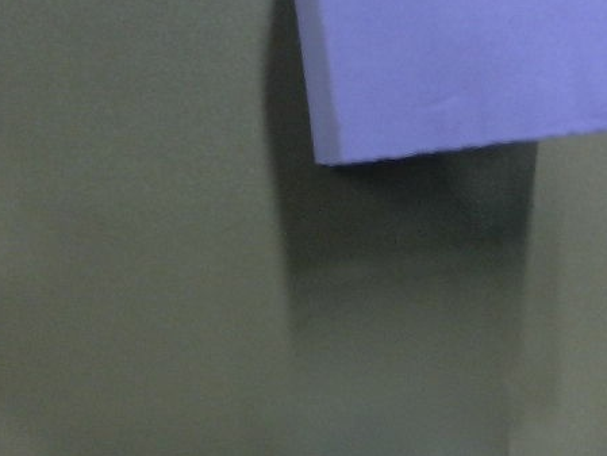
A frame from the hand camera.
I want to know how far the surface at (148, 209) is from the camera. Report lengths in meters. Roughly 0.155 m from the viewpoint.
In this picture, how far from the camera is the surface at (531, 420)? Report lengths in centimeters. About 16.6 cm.
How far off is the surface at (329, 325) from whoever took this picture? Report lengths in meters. 0.161 m.
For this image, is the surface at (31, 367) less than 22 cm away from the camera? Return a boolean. True
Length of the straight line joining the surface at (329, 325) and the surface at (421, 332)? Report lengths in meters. About 0.024 m, straight-line.
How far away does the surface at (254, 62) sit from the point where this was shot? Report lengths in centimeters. The surface at (254, 62) sits about 15.3 cm away.
